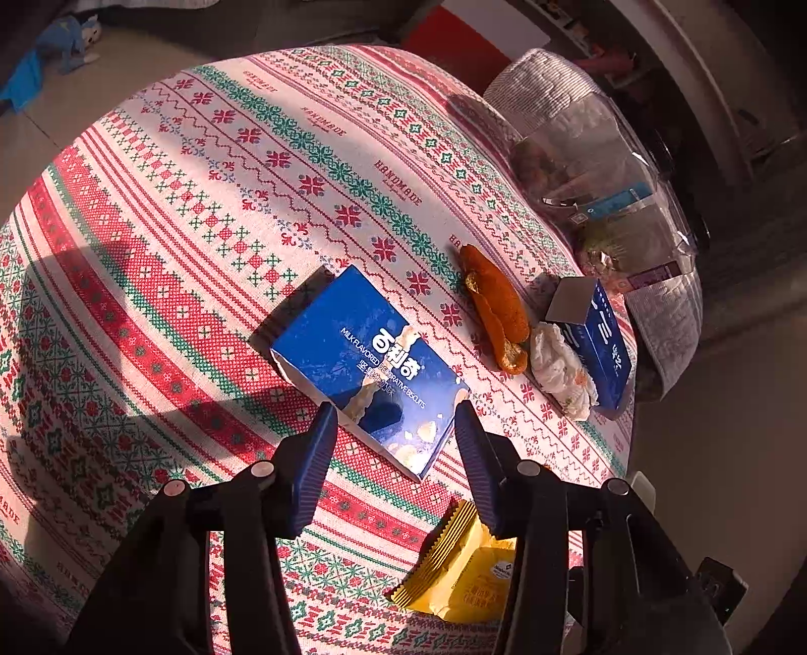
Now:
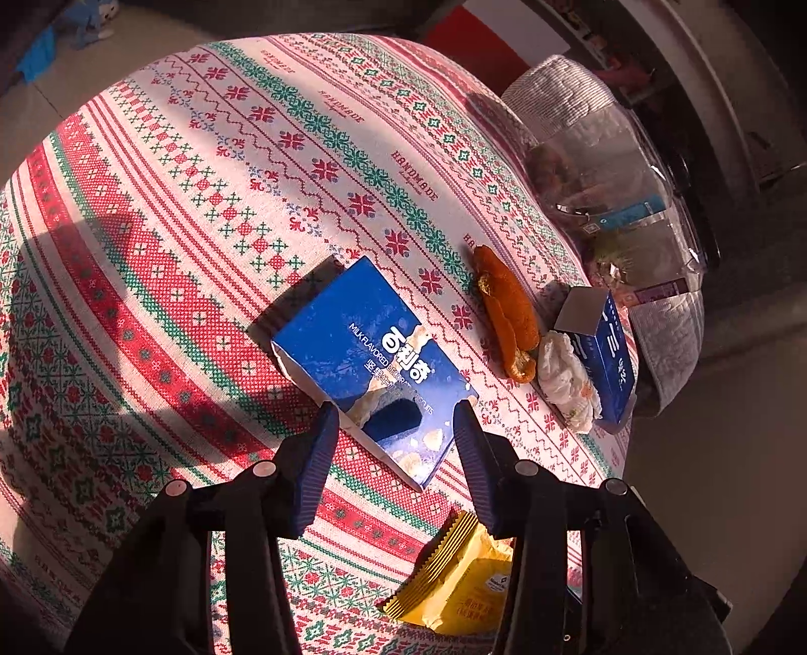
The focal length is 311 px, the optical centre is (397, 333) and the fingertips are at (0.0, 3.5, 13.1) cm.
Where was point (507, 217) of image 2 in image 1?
[492, 215]
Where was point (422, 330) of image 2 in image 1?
[410, 329]
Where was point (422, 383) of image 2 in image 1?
[413, 379]
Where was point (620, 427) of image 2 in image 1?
[619, 412]
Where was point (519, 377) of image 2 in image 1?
[511, 368]
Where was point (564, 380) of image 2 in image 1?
[556, 369]
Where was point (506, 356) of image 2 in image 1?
[496, 350]
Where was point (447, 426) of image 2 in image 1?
[440, 418]
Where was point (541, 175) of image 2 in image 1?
[526, 170]
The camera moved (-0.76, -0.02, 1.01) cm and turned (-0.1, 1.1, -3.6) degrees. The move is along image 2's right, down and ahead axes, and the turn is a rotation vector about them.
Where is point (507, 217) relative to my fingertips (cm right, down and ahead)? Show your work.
Same point in image 1: (492, 215)
Lens distortion: too large to triangulate
Estimated depth ≈ 21.0 cm
Right of the camera ≈ 8.2 cm
Down from the camera ≈ -8.7 cm
From the fingertips = (right, down, depth) - fingertips = (8.2, -8.7, 21.0) - (0.0, 3.5, 13.1) = (8.2, -12.2, 7.9) cm
Between the fingers? no
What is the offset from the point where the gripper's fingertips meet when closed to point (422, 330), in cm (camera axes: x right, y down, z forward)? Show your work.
Same point in image 1: (410, 329)
Lens distortion: small
Without the rotation = (410, 329) rotated by (0.1, -1.1, 3.6) degrees = (404, 329)
Parallax in x = 404 - 422 = -18 px
Pixels from centre = 404 - 397 = 7 px
Depth = (focal length · move right - pixels from centre · move ahead) / parallax = (311 · (-0.76) - 7 · 1.01) / (-18) = (-236.36 - 7.07) / (-18) = -243.43 / (-18) = 13.5 cm
Right of the camera = (x - centre x) · depth / focal length = (422 - 397) · 13.5 / 311 = 1.1 cm
Down from the camera = (y - centre y) · depth / focal length = (330 - 333) · 13.5 / 311 = -0.1 cm
From the fingertips = (right, down, depth) - fingertips = (1.1, -0.1, 13.5) - (0.0, 3.5, 13.1) = (1.1, -3.6, 0.4) cm
Between the fingers? no
